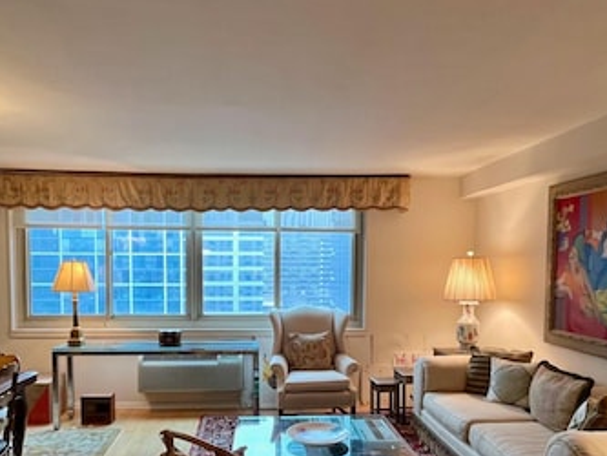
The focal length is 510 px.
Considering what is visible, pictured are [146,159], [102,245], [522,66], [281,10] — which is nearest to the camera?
[281,10]

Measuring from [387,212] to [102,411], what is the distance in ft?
10.9

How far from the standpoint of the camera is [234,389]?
4.77m

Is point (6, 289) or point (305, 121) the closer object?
point (305, 121)

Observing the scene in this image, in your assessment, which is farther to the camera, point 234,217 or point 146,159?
point 234,217

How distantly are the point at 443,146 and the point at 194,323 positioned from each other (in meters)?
2.94

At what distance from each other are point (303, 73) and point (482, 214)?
327cm

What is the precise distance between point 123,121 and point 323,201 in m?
2.24

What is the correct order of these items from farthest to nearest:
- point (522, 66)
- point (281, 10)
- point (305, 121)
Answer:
point (305, 121) → point (522, 66) → point (281, 10)

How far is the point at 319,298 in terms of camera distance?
534 centimetres

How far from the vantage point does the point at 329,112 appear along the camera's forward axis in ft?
10.2

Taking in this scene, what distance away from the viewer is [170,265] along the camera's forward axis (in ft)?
17.1

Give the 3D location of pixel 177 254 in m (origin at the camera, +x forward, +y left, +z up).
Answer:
(5.24, 1.32, -0.30)

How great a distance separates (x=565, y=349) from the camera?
145 inches

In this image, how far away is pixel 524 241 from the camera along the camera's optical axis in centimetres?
439

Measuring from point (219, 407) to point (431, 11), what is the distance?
404 centimetres

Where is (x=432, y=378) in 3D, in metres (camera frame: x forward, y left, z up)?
(3.88, -1.00, -1.18)

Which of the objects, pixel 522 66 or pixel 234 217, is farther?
pixel 234 217

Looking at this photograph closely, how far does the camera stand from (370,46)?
2.23 m

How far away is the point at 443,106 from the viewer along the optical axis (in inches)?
120

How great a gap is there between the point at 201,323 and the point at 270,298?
0.77 metres

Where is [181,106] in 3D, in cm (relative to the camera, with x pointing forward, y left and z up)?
(297, 70, 66)

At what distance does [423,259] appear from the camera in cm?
526
